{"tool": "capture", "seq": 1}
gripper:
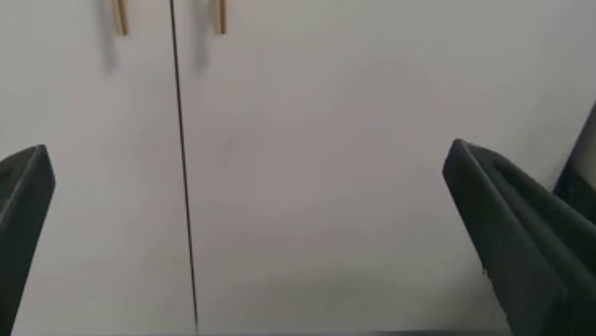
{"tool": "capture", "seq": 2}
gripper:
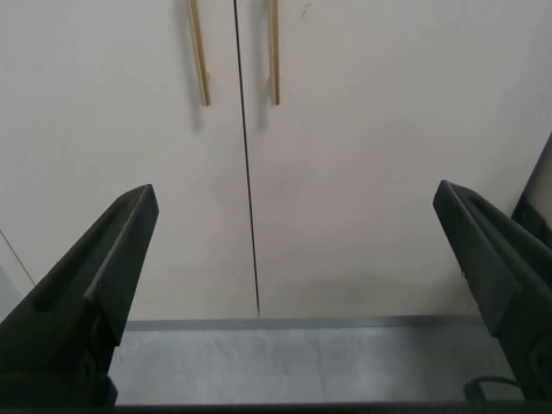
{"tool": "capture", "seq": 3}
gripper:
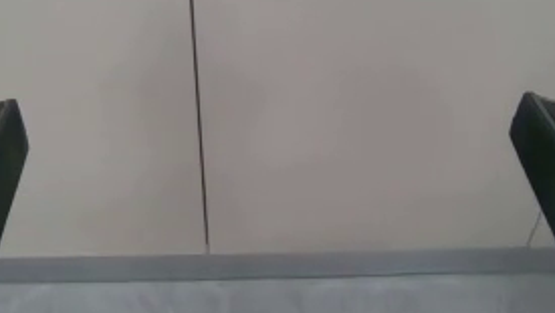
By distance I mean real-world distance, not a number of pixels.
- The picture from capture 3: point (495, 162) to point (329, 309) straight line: 30.9 centimeters.
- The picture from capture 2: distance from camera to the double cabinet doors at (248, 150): 49.5 centimeters.
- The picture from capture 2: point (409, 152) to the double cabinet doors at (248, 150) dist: 21.8 centimeters.
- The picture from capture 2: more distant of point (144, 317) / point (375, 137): Point (144, 317).
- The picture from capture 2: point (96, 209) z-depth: 54.9 centimeters.
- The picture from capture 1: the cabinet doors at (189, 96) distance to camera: 48.7 centimeters.
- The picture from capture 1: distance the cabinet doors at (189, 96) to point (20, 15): 16.2 centimeters.
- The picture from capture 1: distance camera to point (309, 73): 49.3 centimeters.
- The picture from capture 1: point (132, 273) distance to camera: 63.0 centimeters.
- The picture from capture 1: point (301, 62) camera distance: 48.3 centimeters.
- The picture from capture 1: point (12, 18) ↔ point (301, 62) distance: 25.4 centimeters.
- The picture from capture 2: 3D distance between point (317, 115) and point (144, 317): 53.4 centimeters.
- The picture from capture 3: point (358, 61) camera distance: 67.1 centimeters.
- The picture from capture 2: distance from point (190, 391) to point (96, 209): 43.4 centimeters.
